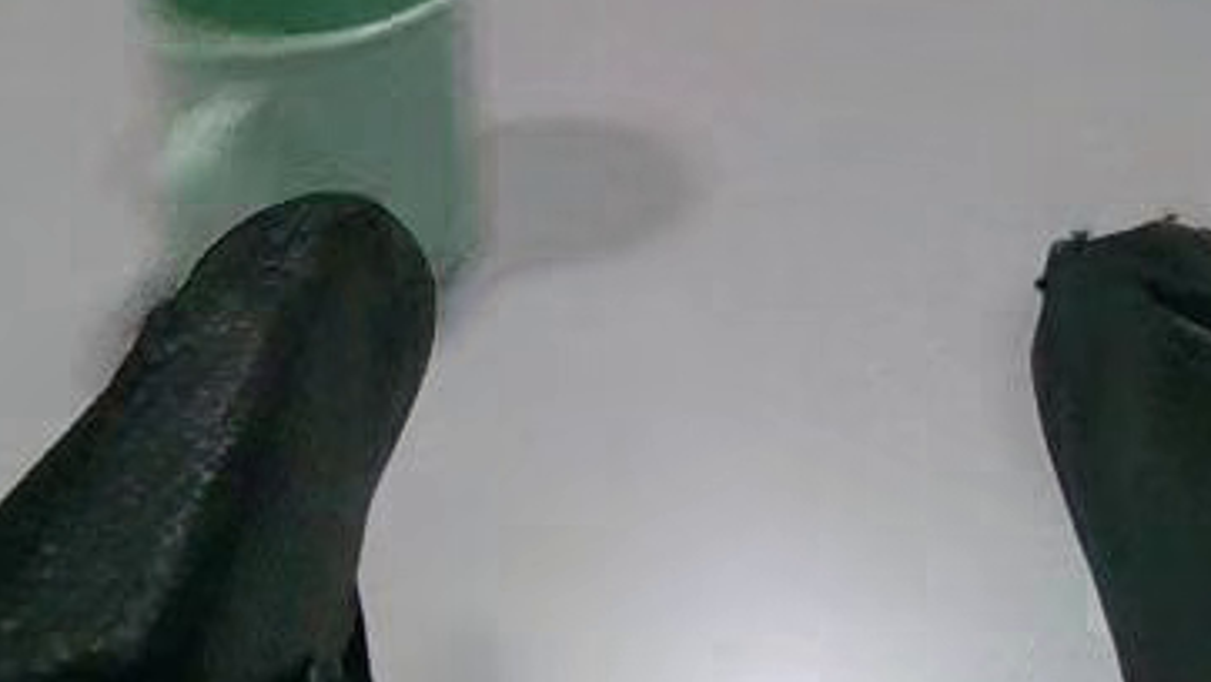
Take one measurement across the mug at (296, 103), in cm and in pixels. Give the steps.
True size: about 7.4 cm
Opposite edges: (164, 110), (464, 95)
Apparent size = sqrt((464 - 164)^2 + (110 - 95)^2) = 300 px
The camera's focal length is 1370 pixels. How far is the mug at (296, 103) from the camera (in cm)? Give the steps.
Depth = focal length * true size / apparent size = 1370 * 7.4 / 300 = 33.8 cm
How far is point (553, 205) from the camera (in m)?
0.400
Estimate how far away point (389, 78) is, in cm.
33.4
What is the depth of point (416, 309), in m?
0.103
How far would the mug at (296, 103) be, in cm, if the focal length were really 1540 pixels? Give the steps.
Depth = focal length * true size / apparent size = 1540 * 7.4 / 300 = 38.0 cm
